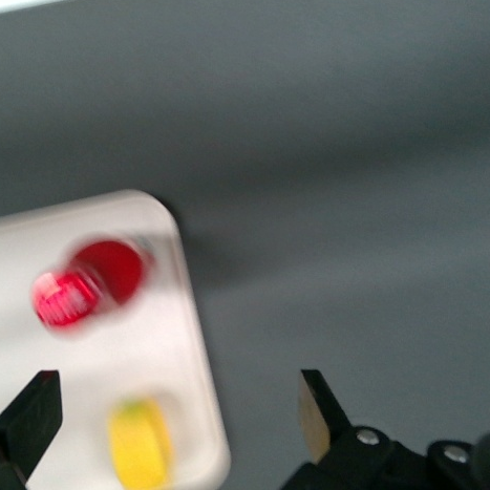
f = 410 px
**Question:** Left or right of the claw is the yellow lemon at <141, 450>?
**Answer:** left

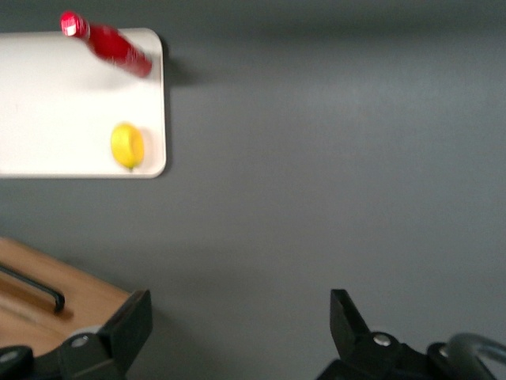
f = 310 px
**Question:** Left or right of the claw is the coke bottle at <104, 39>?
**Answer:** left

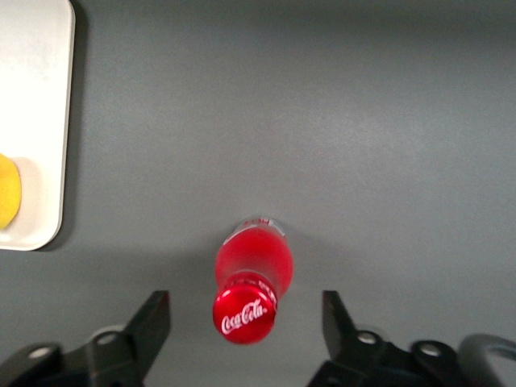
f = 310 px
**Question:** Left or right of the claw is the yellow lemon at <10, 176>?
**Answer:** left

